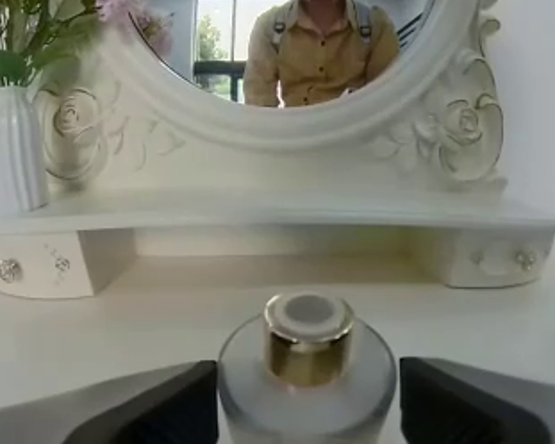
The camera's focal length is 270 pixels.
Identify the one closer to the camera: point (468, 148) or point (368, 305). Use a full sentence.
Comparing point (468, 148) and point (368, 305), the smaller distance from the camera belongs to point (368, 305).
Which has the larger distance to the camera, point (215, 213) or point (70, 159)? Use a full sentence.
As for point (215, 213) and point (70, 159), the farther away is point (70, 159).
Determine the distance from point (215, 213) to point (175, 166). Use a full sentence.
Measured point to point, point (215, 213) and point (175, 166) are 14.0 cm apart.
